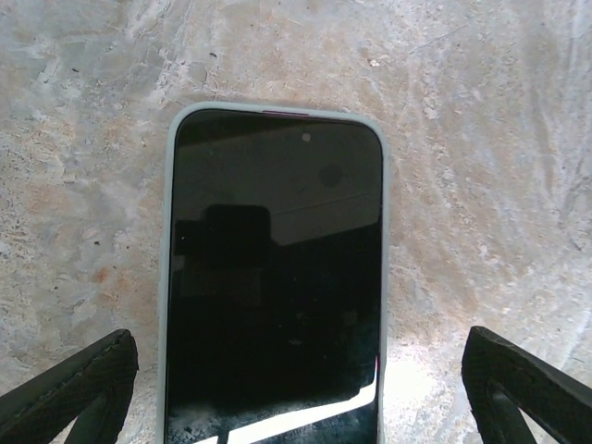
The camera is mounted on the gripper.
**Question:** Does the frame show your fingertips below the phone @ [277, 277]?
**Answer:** yes

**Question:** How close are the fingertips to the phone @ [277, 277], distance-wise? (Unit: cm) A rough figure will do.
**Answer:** 3 cm

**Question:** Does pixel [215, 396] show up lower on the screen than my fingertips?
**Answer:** yes

